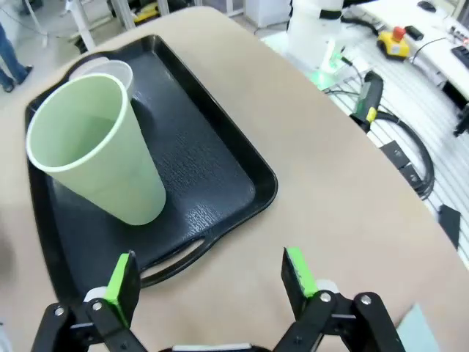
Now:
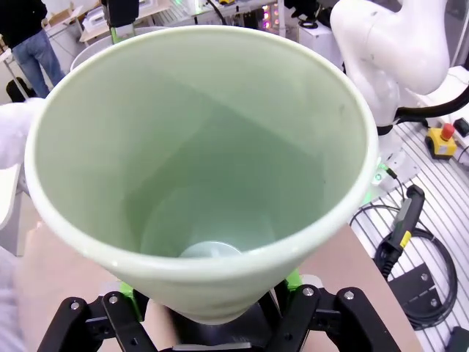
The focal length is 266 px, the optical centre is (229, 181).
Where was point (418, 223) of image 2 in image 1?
[381, 106]
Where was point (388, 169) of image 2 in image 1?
[342, 58]
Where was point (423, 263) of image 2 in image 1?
[393, 141]
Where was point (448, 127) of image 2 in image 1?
[397, 29]
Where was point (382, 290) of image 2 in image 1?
[359, 136]
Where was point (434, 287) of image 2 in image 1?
[410, 164]
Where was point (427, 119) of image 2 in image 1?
[375, 26]
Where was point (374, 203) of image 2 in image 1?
[333, 89]
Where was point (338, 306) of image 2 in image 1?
on the gripper
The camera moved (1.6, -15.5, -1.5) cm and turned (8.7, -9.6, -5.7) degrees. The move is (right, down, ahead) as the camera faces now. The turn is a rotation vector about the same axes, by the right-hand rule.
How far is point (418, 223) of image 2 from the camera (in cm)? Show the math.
In image 1: (381, 106)
Lens distortion: too large to triangulate
Depth by eye ≈ 51.5 cm
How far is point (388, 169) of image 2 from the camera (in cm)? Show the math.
In image 1: (342, 58)
Lens distortion: too large to triangulate
Depth by eye ≈ 55.3 cm
